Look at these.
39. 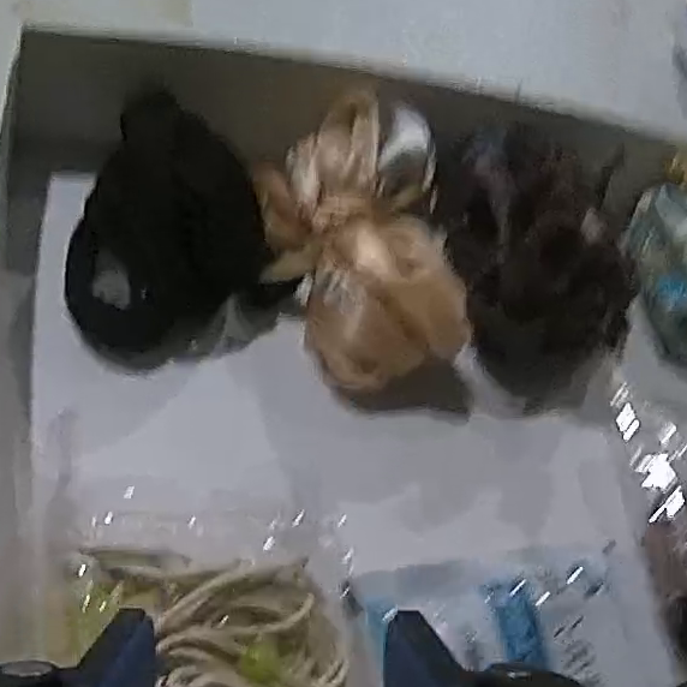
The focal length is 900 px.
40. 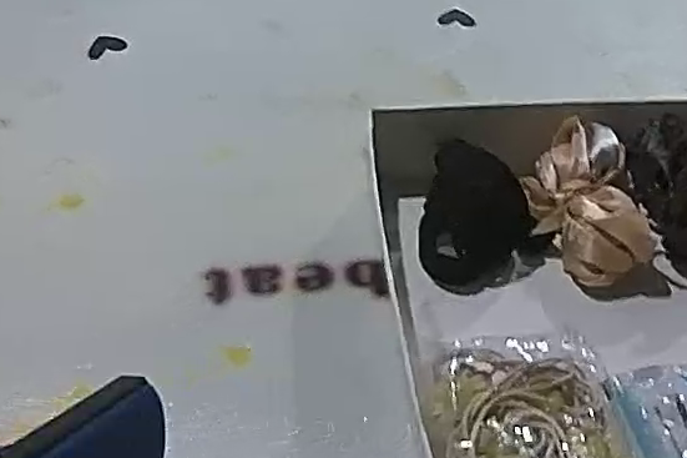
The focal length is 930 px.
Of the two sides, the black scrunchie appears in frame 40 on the right.
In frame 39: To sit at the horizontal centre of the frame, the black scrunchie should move right.
